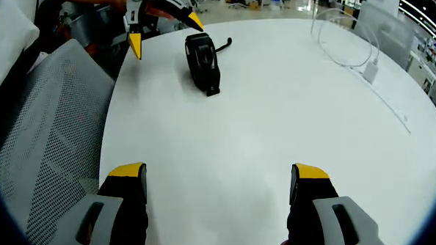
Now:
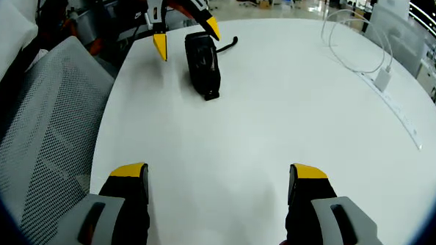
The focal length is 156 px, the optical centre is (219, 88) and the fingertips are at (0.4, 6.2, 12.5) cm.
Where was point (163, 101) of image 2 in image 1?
[164, 100]
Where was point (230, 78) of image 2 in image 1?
[227, 77]
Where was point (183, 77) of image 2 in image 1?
[183, 76]
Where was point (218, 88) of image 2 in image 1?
[218, 84]
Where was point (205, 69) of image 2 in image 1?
[205, 67]
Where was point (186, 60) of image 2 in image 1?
[186, 60]
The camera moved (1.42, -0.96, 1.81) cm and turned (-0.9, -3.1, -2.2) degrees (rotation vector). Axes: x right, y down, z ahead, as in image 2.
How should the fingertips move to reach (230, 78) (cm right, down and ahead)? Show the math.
Same point in image 1: (227, 77)
Lens distortion: small
Without the rotation = (227, 77) rotated by (0.9, 3.1, 2.2) degrees = (236, 75)
Disparity in x = 236 - 230 = 6 px, too small to triangulate
Estimated depth ≈ 28.0 cm
Right of the camera = (x - centre x) * depth / focal length = (230 - 219) * 28.0 / 156 = 2.0 cm
Down from the camera = (y - centre y) * depth / focal length = (78 - 88) * 28.0 / 156 = -1.8 cm
Offset = (right, down, depth) - fingertips = (2.0, -1.8, 28.0) - (0.4, 6.2, 12.5) = (1.6, -8.0, 15.5) cm
Between the fingers? no
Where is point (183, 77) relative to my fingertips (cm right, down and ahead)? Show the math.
Same point in image 1: (183, 76)
Lens distortion: small
Without the rotation = (183, 76) rotated by (0.9, 3.1, 2.2) degrees = (192, 72)
Disparity in x = 192 - 183 = 9 px, too small to triangulate
Estimated depth ≈ 29.0 cm
Right of the camera ≈ -7.0 cm
Down from the camera ≈ -2.1 cm
Offset = (right, down, depth) - fingertips = (-7.0, -2.1, 29.0) - (0.4, 6.2, 12.5) = (-7.4, -8.3, 16.5) cm
Between the fingers? no
